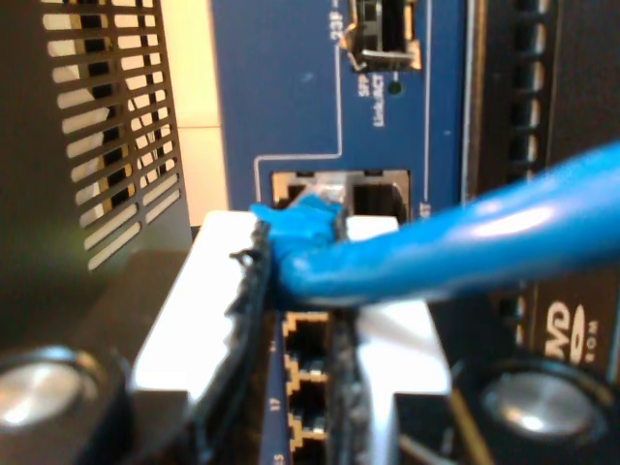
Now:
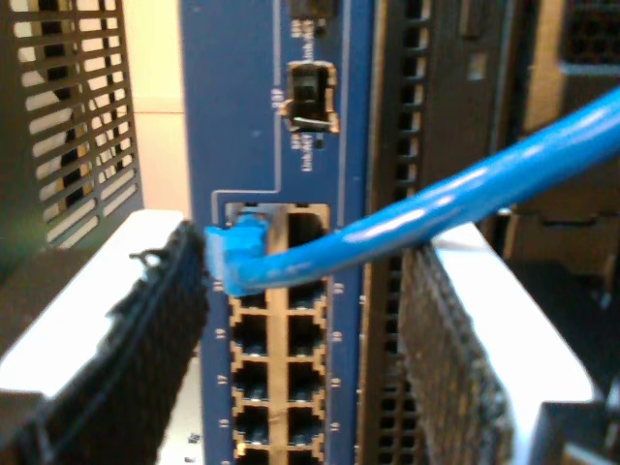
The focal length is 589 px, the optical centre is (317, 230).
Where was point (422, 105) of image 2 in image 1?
[548, 13]
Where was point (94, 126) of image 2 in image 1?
[134, 128]
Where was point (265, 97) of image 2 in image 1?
[320, 25]
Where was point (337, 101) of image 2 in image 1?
[419, 21]
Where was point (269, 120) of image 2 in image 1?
[327, 57]
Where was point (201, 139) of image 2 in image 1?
[237, 90]
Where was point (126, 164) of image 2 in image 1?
[169, 168]
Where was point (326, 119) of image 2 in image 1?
[405, 50]
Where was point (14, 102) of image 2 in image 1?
[44, 99]
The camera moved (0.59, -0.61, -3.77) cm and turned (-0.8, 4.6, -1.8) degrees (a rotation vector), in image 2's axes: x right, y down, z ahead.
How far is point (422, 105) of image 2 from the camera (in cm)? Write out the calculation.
Same point in image 1: (548, 13)
Lens distortion: small
Without the rotation = (548, 13) rotated by (0.8, -4.6, 1.8) degrees = (503, 16)
Parallax in y = 16 - 105 = -89 px
Pixels from centre = 16 - 230 = -214 px
Depth = (focal length × move down - pixels from centre × move ahead) / parallax = (589 × (-0.61) - (-214) × (-3.77)) / (-89) = (-359.29 - 806.78) / (-89) = -1166.07 / (-89) = 13.1 cm
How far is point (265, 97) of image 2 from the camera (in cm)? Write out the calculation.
Same point in image 1: (320, 25)
Lens distortion: small
Without the rotation = (320, 25) rotated by (0.8, -4.6, 1.8) degrees = (279, 15)
Parallax in y = 15 - 97 = -82 px
Pixels from centre = 15 - 230 = -215 px
Depth = (focal length × move down - pixels from centre × move ahead) / parallax = (589 × (-0.61) - (-215) × (-3.77)) / (-82) = (-359.29 - 810.55) / (-82) = -1169.84 / (-82) = 14.3 cm
